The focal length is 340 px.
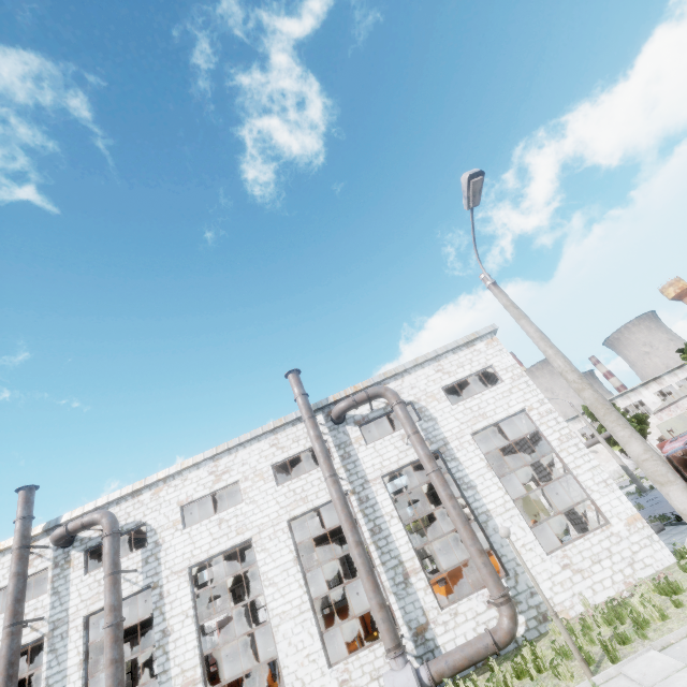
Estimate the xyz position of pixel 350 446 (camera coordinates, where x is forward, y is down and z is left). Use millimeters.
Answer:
(16156, 4822, -328)

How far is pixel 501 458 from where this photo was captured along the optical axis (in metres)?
23.2

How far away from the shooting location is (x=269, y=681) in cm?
1548

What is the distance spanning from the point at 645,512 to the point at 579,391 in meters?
22.6

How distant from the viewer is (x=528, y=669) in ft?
31.0

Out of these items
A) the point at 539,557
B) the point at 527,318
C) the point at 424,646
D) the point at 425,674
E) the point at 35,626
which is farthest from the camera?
the point at 35,626

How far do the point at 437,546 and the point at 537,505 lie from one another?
50767 mm

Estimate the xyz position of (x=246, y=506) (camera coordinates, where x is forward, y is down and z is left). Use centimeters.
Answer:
(1545, 731, 437)

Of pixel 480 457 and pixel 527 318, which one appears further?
pixel 480 457

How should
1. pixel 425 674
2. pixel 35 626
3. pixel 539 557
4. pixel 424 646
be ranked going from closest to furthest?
1. pixel 425 674
2. pixel 424 646
3. pixel 539 557
4. pixel 35 626

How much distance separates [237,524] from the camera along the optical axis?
15.1 m

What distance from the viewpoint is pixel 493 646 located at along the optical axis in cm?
1098

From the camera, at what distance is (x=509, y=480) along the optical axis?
2352cm

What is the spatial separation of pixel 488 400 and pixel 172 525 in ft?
51.3

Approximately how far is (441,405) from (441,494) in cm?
433

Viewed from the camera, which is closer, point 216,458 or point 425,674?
point 425,674

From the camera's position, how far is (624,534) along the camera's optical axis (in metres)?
13.0

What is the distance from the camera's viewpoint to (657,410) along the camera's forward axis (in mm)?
32406

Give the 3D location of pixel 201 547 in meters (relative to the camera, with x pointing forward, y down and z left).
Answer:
(14.83, 8.83, 6.14)

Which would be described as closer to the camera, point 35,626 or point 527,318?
point 527,318

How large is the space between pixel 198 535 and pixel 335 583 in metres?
59.6

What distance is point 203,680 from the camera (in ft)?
41.5

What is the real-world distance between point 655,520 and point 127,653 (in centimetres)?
9310
